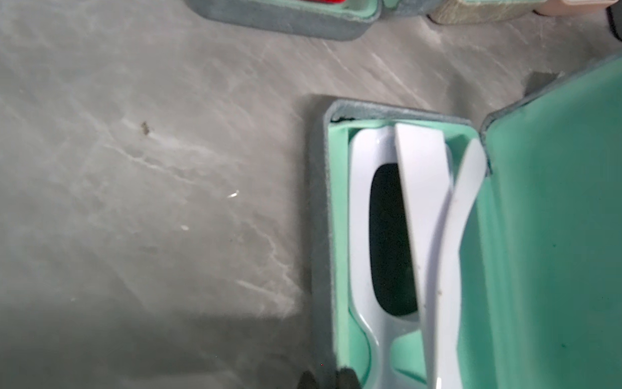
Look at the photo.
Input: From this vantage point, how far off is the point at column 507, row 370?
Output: 10.5 centimetres
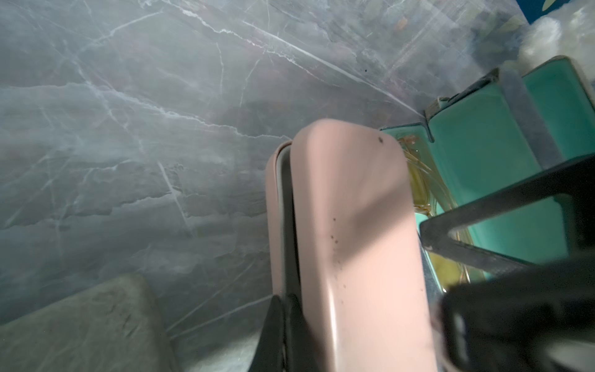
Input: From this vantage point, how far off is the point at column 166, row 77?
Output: 15.1 centimetres
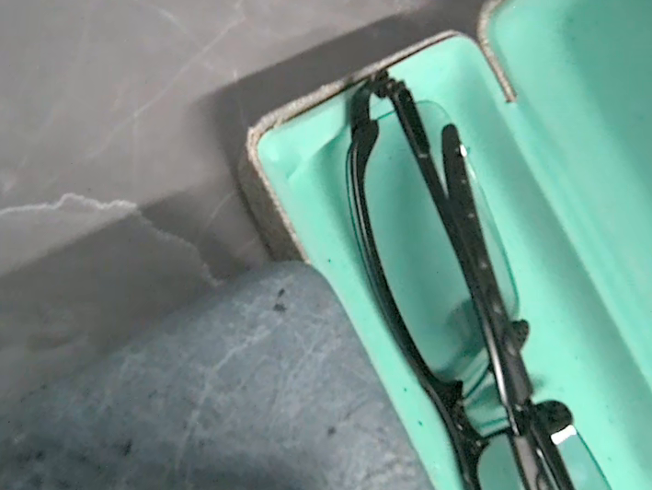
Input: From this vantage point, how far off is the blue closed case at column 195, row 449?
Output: 9.9 centimetres
